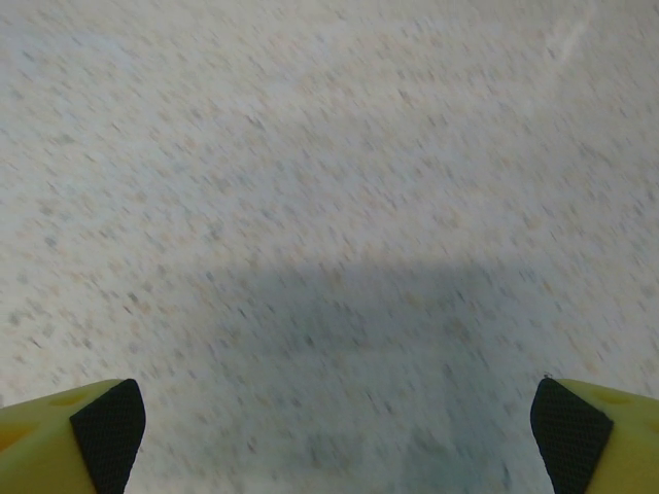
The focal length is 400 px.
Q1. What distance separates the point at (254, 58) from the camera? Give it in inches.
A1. 9.5

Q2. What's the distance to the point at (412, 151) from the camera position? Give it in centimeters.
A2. 21.2

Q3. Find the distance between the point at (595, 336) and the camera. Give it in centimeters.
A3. 16.9

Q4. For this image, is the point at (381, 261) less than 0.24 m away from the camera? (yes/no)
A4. Yes

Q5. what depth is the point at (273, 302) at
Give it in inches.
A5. 6.8

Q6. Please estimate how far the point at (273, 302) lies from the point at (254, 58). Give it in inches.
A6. 6.1

